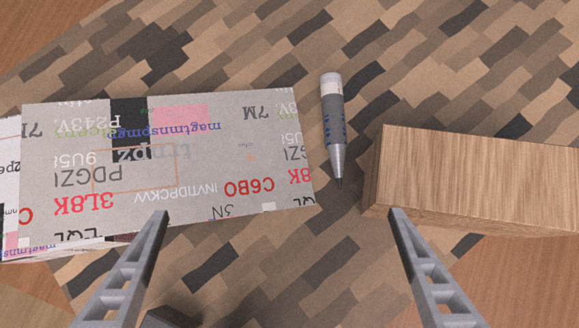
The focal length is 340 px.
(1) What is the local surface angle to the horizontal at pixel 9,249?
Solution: Roughly 0 degrees
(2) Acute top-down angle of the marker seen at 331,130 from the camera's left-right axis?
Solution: Roughly 87 degrees
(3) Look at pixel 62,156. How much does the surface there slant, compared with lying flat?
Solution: Roughly 16 degrees
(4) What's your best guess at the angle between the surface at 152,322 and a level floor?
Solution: Roughly 1 degree
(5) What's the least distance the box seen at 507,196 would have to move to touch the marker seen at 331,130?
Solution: Roughly 0.6 in
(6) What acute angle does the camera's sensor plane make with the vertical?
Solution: Roughly 75 degrees
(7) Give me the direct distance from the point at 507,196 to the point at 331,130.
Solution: Roughly 4.4 in
